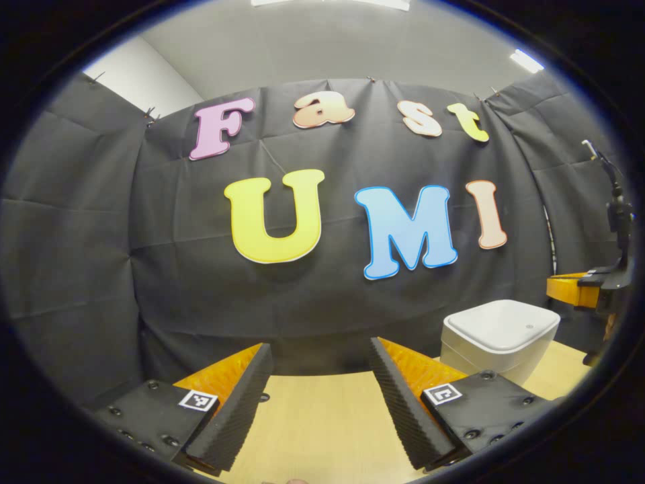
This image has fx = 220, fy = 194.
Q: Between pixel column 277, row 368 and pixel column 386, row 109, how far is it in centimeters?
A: 119.6 centimeters
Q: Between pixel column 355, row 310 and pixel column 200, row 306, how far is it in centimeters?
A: 53.3 centimeters
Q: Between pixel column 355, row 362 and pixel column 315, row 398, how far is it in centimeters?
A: 21.8 centimeters
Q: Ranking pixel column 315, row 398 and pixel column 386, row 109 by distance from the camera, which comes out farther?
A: pixel column 386, row 109
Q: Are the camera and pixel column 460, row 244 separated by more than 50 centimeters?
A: yes
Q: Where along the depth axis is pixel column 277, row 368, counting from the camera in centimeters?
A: 63.2 centimeters
